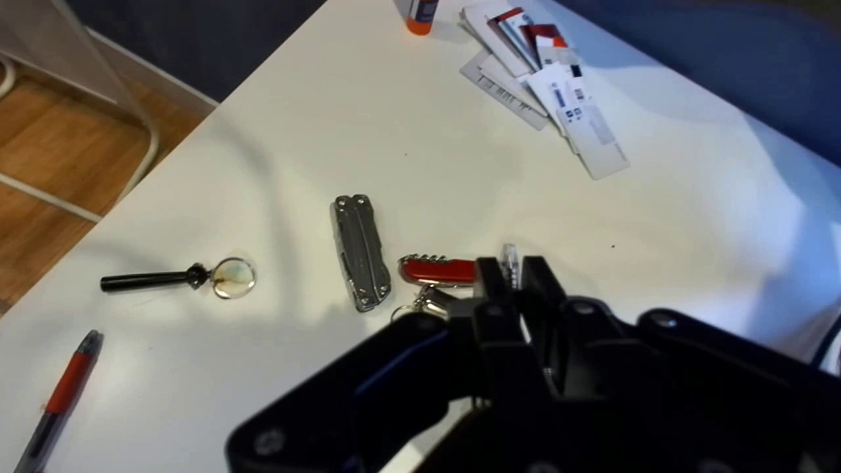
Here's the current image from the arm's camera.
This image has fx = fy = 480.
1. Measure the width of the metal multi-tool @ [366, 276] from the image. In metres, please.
Something like 0.034 metres.
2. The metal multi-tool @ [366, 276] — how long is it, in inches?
My estimate is 3.8 inches.
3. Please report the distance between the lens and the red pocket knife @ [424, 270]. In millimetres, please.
About 394 millimetres from the camera.
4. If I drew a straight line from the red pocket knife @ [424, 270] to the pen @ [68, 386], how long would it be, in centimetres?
I get 25.5 centimetres.
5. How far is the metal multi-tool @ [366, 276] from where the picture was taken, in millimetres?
About 378 millimetres from the camera.
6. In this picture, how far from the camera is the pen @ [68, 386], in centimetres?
It's about 31.4 centimetres away.
